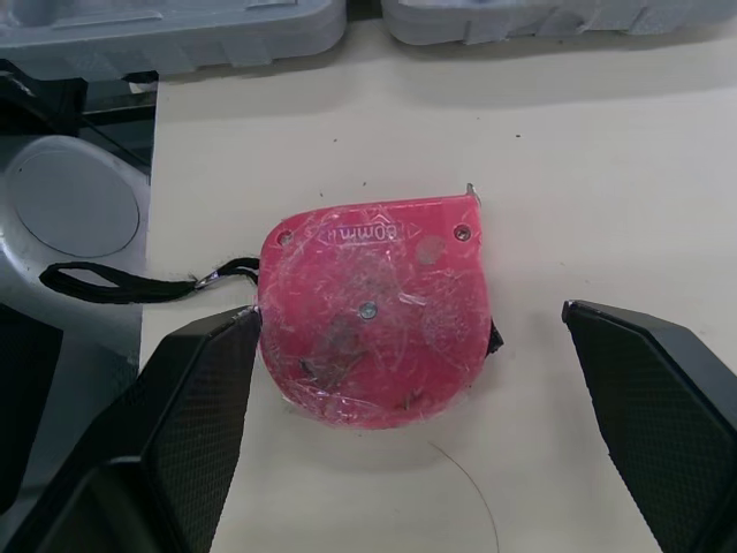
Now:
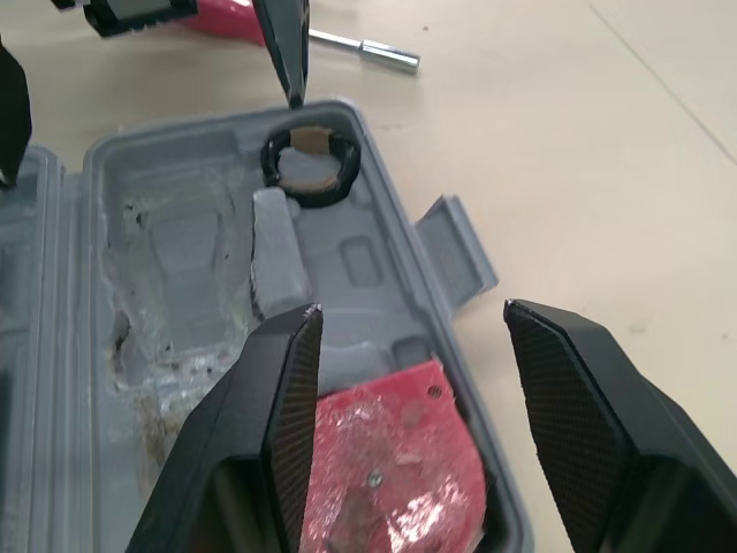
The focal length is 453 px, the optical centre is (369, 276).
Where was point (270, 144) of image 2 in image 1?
out of view
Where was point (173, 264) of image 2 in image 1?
out of view
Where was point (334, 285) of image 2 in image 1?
out of view
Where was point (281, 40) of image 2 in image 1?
out of view
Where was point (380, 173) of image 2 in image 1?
out of view
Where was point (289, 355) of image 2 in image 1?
on the gripper
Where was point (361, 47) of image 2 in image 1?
out of view
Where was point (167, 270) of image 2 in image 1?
out of view
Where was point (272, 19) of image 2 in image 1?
out of view
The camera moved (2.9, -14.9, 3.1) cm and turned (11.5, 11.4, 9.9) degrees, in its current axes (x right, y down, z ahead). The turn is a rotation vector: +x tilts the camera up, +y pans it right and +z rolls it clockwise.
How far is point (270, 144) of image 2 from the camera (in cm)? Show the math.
Match in image 1: out of view, so can't triangulate
Depth ~ 20.2 cm
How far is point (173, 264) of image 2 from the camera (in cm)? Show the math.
Match in image 1: out of view, so can't triangulate
Depth ~ 18.2 cm
